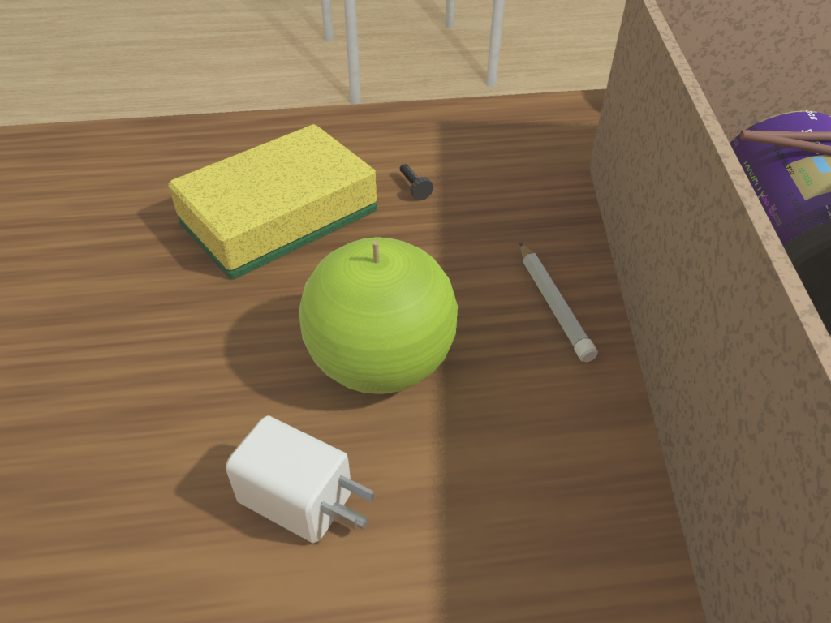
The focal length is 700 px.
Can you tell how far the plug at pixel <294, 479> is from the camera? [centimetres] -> Around 25.9 cm.
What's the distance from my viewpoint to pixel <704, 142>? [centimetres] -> Around 26.7 cm.
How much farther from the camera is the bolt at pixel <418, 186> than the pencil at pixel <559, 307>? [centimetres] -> Around 6.5 cm.
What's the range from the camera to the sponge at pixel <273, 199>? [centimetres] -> Around 38.0 cm.
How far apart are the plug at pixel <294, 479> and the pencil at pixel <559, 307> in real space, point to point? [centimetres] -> Around 16.6 cm.
